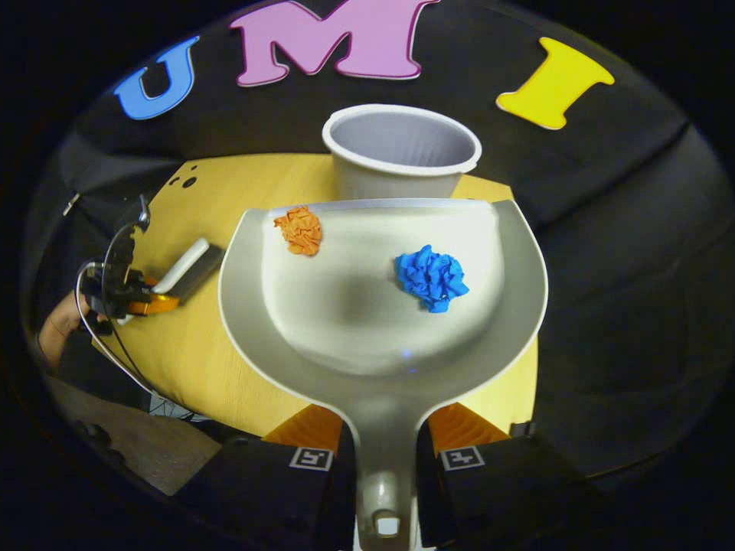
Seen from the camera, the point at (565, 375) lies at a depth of forty-two centimetres.
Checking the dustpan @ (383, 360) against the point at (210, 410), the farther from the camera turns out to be the point at (210, 410).
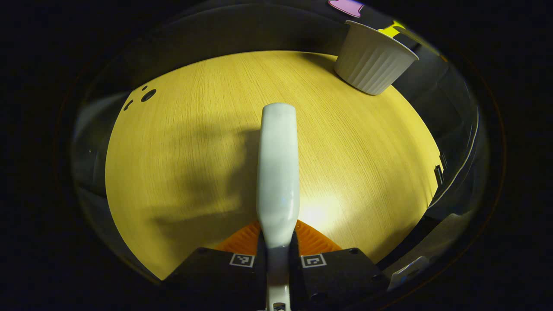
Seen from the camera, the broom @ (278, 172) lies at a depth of ten centimetres.
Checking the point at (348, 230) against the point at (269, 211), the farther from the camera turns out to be the point at (348, 230).
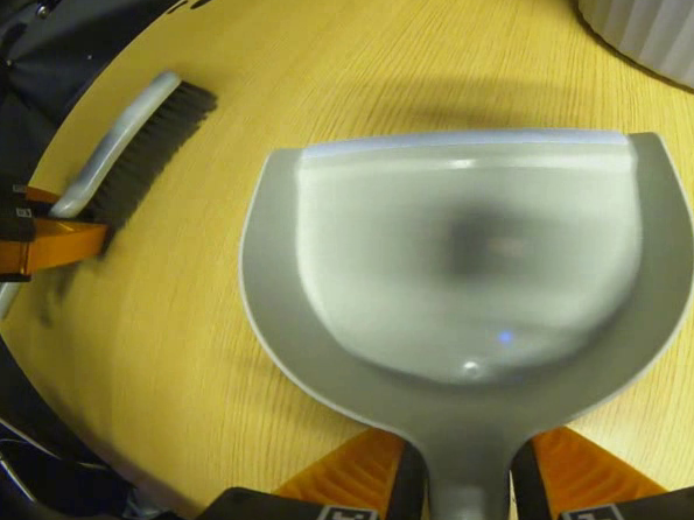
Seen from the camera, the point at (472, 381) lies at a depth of fourteen centimetres.
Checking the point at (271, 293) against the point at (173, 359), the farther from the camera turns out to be the point at (173, 359).
